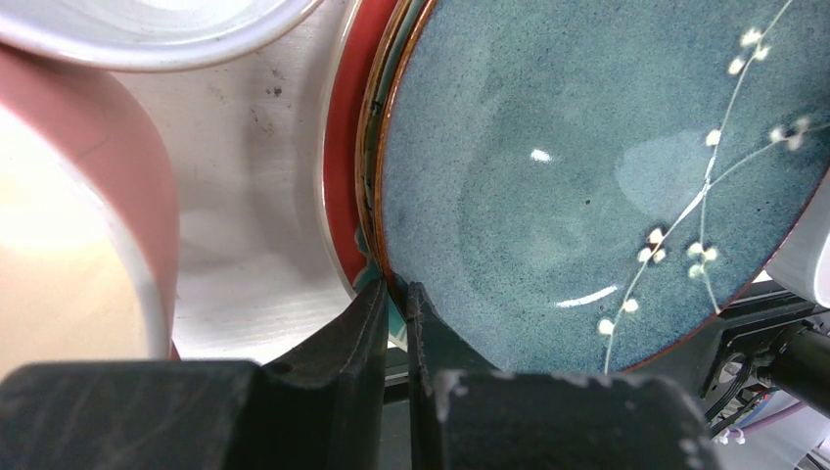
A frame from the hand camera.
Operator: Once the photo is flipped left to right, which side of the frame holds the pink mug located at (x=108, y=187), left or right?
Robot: right
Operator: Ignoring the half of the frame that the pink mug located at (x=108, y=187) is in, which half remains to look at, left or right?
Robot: right
